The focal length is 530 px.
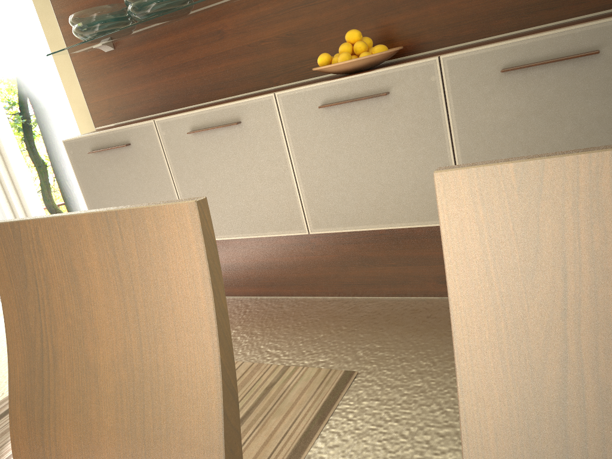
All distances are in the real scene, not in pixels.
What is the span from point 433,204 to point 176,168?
113 cm

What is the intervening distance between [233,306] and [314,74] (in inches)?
50.3

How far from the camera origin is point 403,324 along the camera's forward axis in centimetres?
222

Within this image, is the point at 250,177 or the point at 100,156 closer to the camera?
the point at 250,177

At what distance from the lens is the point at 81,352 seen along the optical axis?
619 mm

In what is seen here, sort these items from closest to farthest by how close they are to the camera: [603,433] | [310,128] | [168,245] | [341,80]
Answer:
[603,433] → [168,245] → [341,80] → [310,128]

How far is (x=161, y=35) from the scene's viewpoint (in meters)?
2.51

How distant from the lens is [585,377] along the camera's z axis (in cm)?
37

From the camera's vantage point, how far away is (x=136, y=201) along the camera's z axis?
2499 millimetres

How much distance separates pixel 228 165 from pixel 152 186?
0.45 m

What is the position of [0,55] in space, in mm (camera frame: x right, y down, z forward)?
(-1888, -1076, 3274)

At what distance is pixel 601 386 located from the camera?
1.20 feet

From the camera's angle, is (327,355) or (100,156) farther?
(100,156)

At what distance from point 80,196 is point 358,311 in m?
2.06

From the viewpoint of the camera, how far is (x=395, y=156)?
6.07ft

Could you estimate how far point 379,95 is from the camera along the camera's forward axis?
1764mm

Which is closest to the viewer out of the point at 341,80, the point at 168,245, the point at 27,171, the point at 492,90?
the point at 168,245

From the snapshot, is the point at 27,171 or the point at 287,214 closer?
the point at 287,214

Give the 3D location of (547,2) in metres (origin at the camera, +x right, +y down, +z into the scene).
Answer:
(0.81, -0.76, 1.78)

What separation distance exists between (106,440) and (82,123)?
109 inches

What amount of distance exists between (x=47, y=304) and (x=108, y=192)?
204cm

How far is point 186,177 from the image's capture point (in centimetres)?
231

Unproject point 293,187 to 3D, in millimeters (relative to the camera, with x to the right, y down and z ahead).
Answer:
(-51, -163, 2085)
